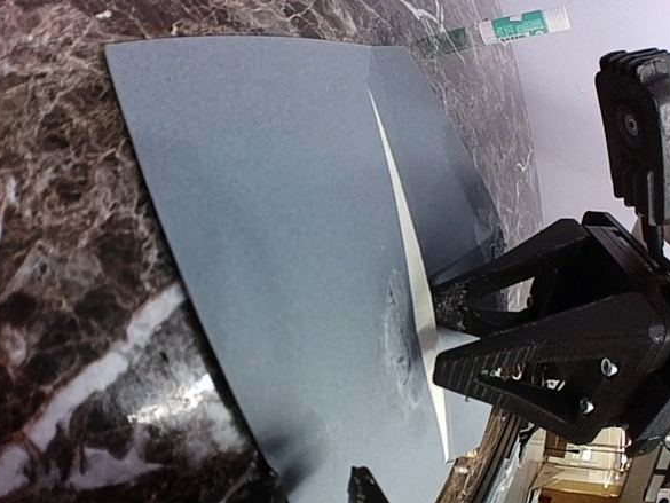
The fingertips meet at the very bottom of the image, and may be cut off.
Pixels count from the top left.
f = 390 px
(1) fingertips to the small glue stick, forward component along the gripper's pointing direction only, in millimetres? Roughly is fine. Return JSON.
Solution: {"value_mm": 269}
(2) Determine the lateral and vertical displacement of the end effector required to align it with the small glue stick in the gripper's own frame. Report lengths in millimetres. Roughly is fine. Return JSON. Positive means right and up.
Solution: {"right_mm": 208, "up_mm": 192}
